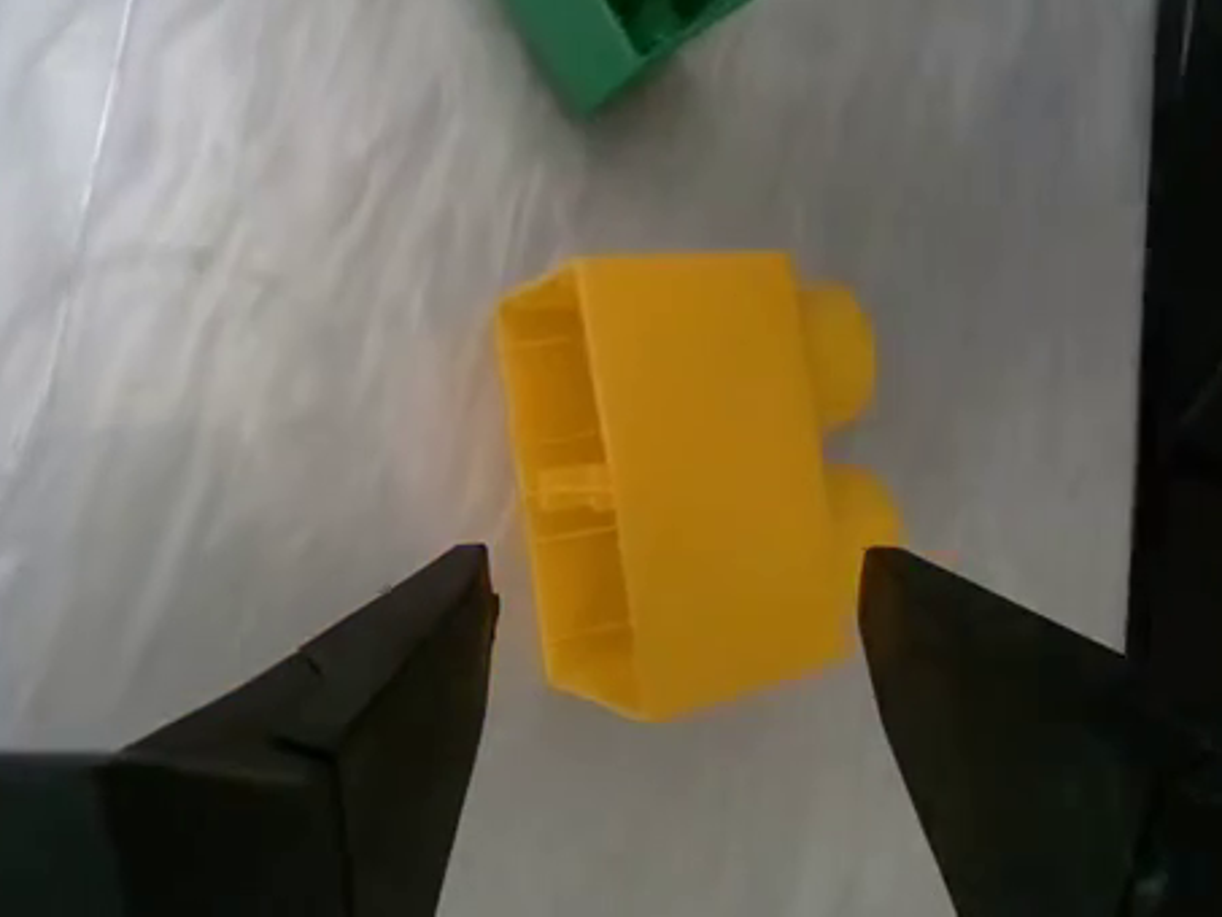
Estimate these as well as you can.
Does the width of the yellow two-stud block at [686, 362] exceed 9 centimeters? Write 1 for yes and 0 for no. -> 0
How far from the camera would you say the yellow two-stud block at [686, 362] is? -> Roughly 12.6 centimeters.
